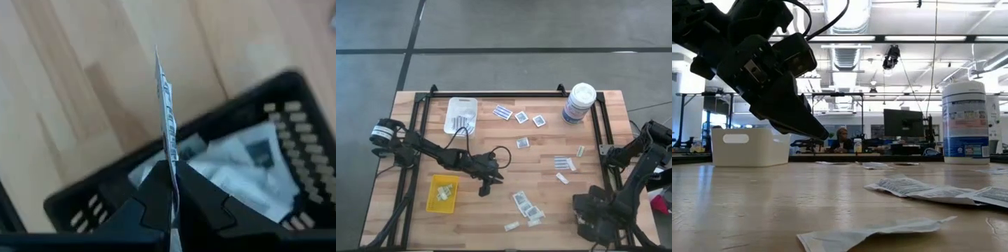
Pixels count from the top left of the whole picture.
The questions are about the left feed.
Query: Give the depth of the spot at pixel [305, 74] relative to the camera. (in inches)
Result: The depth is 7.6 inches.
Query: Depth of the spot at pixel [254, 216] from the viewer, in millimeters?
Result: Around 66 millimeters.
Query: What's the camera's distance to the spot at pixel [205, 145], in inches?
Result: Maybe 7.6 inches.
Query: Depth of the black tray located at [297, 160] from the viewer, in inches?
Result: Roughly 7.3 inches.
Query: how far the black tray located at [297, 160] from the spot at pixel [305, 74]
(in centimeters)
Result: Around 5.8 centimeters, point to point.
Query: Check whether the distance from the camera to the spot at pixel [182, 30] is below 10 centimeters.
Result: No
